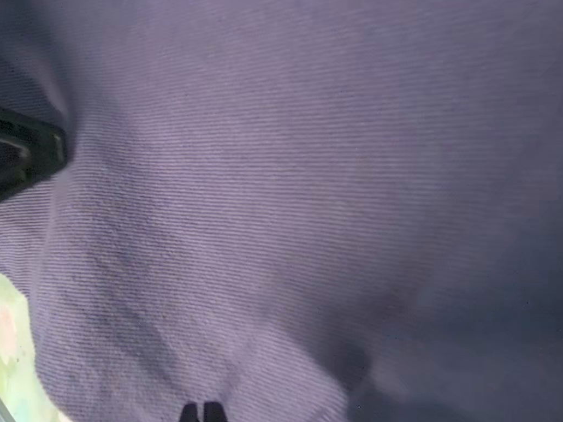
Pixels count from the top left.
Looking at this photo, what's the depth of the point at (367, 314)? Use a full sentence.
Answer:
From the lens, the point at (367, 314) is about 11.3 cm away.
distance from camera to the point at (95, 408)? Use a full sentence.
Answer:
Relative to the camera, the point at (95, 408) sits at a depth of 14.1 cm.
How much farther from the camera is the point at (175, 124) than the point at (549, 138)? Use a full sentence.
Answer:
The offset in depth of the point at (175, 124) relative to the point at (549, 138) is 2.4 cm.
